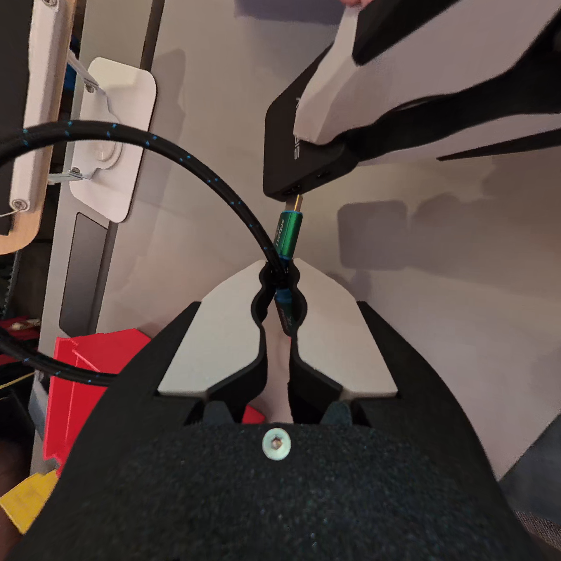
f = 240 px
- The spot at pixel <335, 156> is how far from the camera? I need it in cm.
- Close to 10.4 cm.
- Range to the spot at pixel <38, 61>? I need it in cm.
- 21.6 cm from the camera.
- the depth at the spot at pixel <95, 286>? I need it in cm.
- Approximately 43.6 cm.
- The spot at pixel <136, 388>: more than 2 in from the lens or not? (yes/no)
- Yes
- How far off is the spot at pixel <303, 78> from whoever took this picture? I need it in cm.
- 12.5 cm from the camera.
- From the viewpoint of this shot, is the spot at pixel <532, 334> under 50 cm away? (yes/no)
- Yes
